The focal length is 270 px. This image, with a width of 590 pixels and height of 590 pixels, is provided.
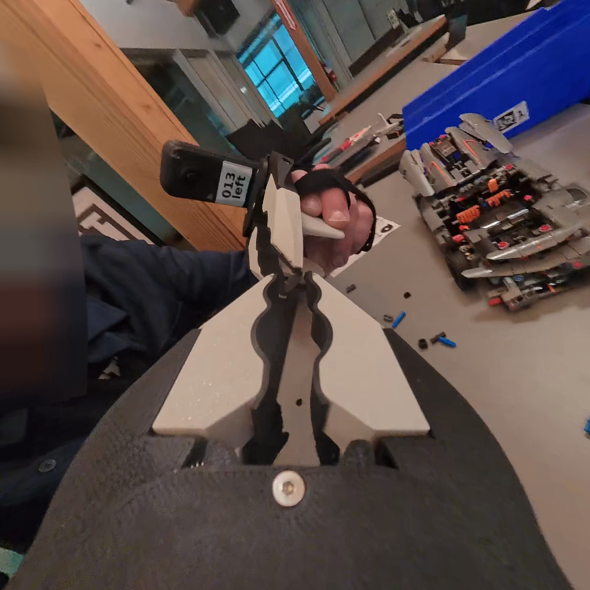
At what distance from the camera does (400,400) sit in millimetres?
70

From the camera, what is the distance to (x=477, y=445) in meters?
0.060

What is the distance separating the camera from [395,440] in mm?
61

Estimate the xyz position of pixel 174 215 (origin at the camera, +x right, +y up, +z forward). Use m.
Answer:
(-0.374, 0.241, 0.834)

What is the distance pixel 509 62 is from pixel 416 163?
371mm

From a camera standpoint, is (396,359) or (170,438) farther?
(396,359)

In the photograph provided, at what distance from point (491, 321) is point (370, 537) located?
0.284 metres

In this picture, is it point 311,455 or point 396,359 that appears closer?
point 396,359

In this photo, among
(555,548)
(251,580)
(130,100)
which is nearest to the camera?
(251,580)

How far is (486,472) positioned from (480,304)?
10.91 inches

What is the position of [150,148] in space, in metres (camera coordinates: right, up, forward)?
(-0.379, 0.380, 0.711)

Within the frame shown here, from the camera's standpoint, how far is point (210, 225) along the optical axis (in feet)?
2.693

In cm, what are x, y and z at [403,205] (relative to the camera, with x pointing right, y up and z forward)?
(20.8, 17.1, 52.9)

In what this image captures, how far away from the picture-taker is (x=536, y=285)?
0.829ft

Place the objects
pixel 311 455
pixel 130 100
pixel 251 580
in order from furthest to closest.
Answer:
pixel 130 100 > pixel 311 455 > pixel 251 580

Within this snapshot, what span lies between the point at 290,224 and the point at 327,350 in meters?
0.094

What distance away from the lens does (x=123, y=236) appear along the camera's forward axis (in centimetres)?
82.6

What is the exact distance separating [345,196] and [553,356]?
0.206m

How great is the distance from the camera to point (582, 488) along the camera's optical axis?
16.0 cm

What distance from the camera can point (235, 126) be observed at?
169.11 inches

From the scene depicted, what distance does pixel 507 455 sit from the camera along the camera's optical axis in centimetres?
19.0

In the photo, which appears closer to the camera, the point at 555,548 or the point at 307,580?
the point at 307,580

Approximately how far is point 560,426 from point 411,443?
0.674ft
